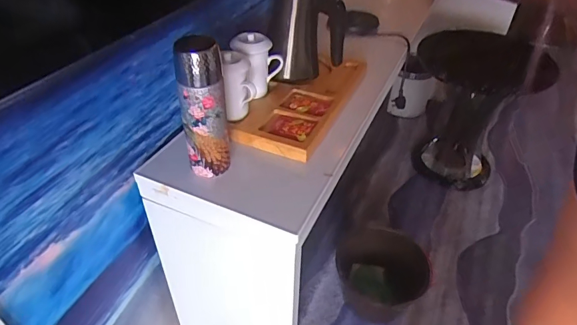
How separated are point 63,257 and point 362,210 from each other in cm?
107.6

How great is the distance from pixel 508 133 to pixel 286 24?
131.1 cm

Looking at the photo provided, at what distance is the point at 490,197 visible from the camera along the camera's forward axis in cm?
158.0

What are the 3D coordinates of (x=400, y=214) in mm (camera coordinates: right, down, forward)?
(402, 189, 1479)

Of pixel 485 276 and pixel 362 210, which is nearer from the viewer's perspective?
pixel 485 276

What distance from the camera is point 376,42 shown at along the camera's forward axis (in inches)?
39.46

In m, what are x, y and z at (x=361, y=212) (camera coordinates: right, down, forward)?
(0.267, 0.184, 1.501)

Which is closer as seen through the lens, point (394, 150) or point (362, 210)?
point (362, 210)

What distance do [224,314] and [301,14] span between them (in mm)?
657

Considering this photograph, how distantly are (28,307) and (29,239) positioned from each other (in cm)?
11.3

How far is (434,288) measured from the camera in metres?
1.27

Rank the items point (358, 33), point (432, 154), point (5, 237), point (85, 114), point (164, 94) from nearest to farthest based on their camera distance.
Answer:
point (5, 237)
point (85, 114)
point (164, 94)
point (358, 33)
point (432, 154)

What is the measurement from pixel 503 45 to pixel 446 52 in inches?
8.46

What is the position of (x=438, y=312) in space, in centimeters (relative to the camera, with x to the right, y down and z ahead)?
(45.1, 45.3, 123.8)

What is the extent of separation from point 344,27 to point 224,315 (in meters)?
0.70

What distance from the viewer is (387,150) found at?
1726 mm

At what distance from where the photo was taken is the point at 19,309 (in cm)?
57.1

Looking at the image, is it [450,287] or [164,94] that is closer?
[164,94]

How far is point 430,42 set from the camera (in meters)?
1.42

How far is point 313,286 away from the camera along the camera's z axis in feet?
4.31

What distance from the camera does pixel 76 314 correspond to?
68.5 centimetres

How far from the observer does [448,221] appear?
1484mm

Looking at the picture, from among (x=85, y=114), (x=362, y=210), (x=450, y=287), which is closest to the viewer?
(x=85, y=114)
